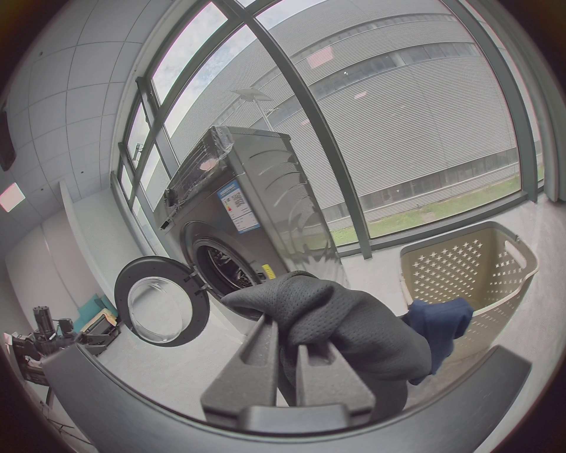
What is the distance between the camera and pixel [148, 224]? Roughly is fine.
It's about 2319 millimetres away.
Which object lies further away from the lens, pixel [405, 239] or pixel [266, 170]?
Pixel [405, 239], by depth.
At what distance from the camera does pixel [220, 238] appear? Roughly is fine.
Depth: 418 millimetres.
Which would the camera see as farther away: pixel [375, 279] or pixel [241, 225]?
Pixel [375, 279] is further.
